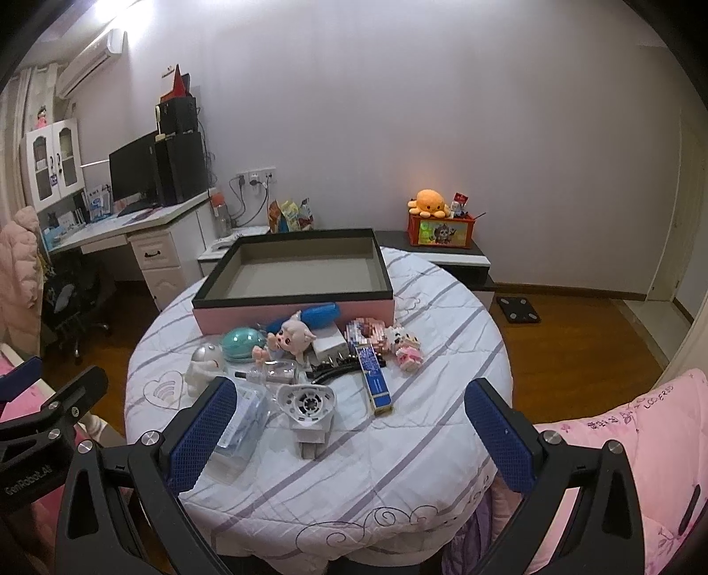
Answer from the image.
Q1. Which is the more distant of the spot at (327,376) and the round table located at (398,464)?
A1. the spot at (327,376)

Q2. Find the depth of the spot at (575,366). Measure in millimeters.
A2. 1088 mm

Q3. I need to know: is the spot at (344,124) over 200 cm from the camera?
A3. nope

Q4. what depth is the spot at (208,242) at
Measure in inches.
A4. 52.8 in

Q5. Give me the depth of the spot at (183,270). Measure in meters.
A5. 1.139 m

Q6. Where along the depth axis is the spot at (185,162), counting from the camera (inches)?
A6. 42.6 in

